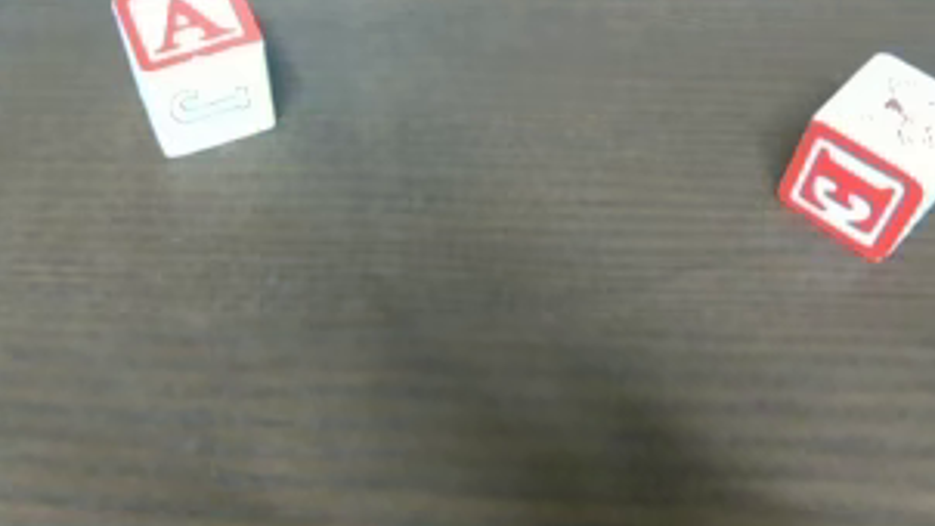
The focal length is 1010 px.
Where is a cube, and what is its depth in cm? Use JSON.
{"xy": [893, 134], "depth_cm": 22.1}
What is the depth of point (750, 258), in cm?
23.9
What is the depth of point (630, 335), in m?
0.23
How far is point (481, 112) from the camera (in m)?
0.26
